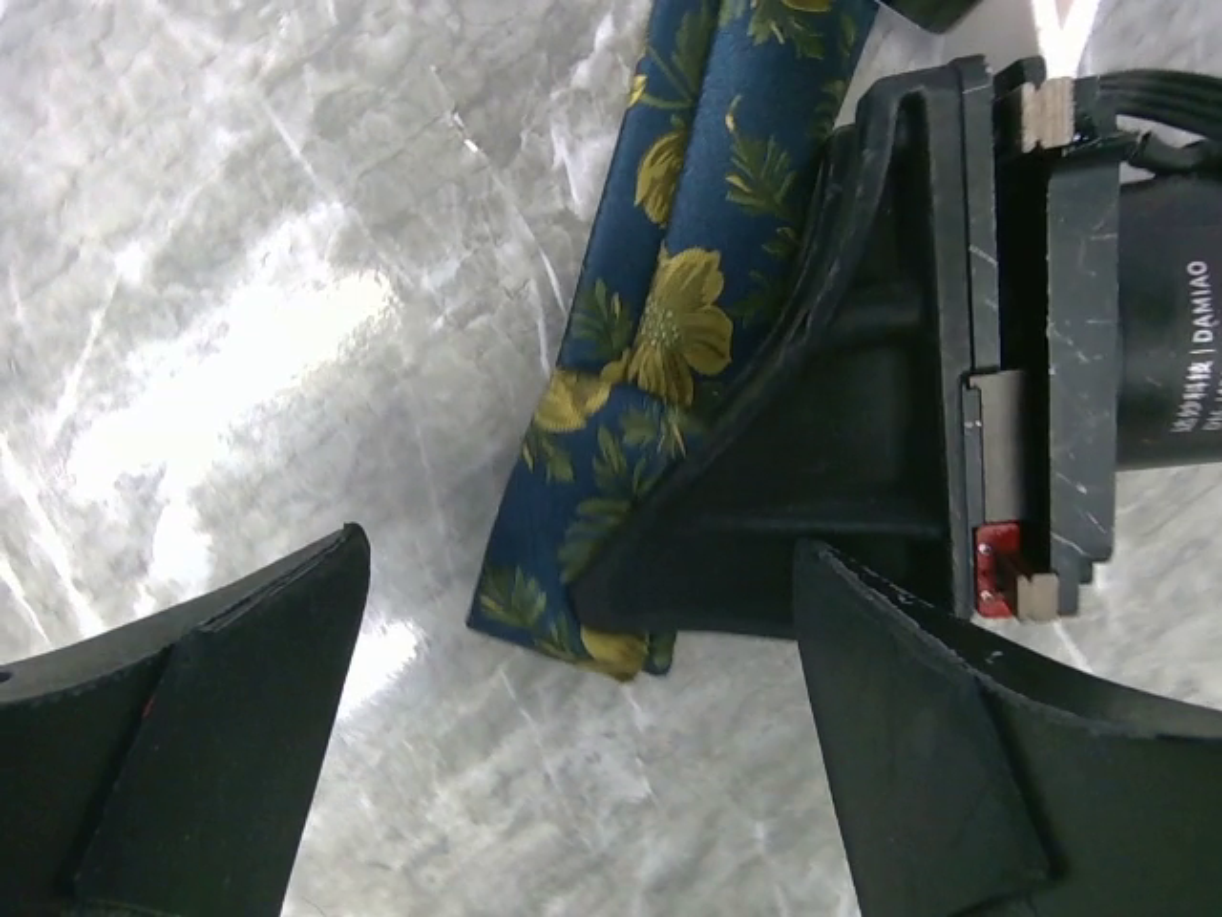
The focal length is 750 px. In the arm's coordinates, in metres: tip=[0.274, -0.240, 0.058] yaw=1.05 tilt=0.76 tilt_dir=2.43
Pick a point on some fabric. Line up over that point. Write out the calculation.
Fabric: pixel (739, 81)
Going straight down, the gripper lands at: (570, 534)
Gap right in the picture ≈ 0.035 m
Gap up in the picture ≈ 0.096 m
Picture right, in the arm's axes = (cos(yaw), sin(yaw)) = (cos(1.05), sin(1.05)) = (0.498, 0.867)
Picture up, in the arm's axes = (-sin(yaw), cos(yaw)) = (-0.867, 0.498)
Move = gap right · picture right + gap up · picture up = 0.035 · (0.498, 0.867) + 0.096 · (-0.867, 0.498) = (-0.066, 0.078) m
New position = tip + move = (0.274, -0.240) + (-0.066, 0.078) = (0.208, -0.162) m
Distance to move = √((-0.066)² + 0.078²) = 0.102 m
Lined up before the move (within 0.02 m)? 0.102 ≥ 0.02, so no
